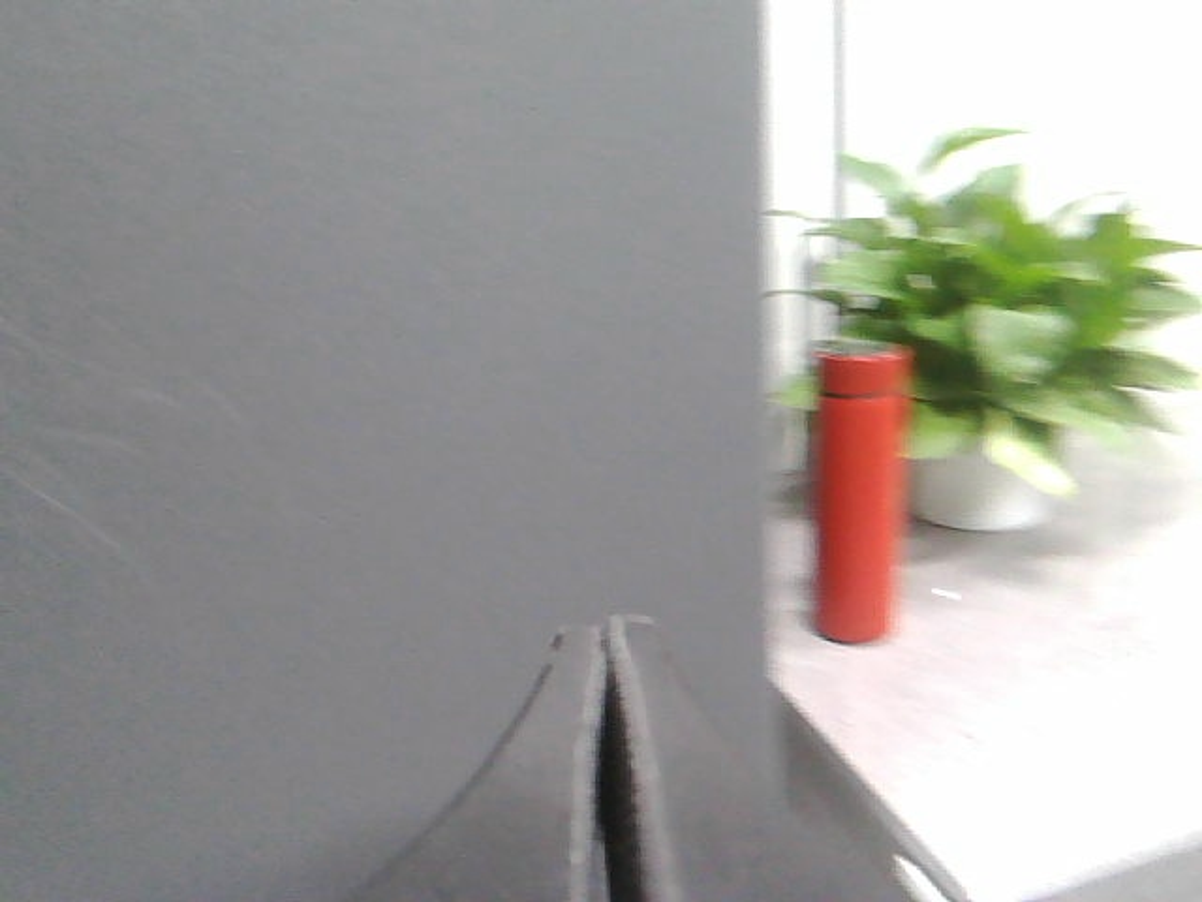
[request] I'd like to know the width of the red bottle. A rough figure will do. Say it as you would aloud.
[reply] Seventy-three millimetres.
[request] How long is the red bottle? A rough figure will do. Say it as you would aloud.
[reply] Two hundred forty millimetres.
[request] If I'm looking through this camera, how far away is the potted green plant? A rough figure will do. Say it as you would aloud.
[reply] Eight hundred millimetres.
[request] How far apart, point to point, are the counter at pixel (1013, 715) and the potted green plant at pixel (996, 356)? A rough figure will do. Say it as you would aloud.
[reply] Three hundred seven millimetres.
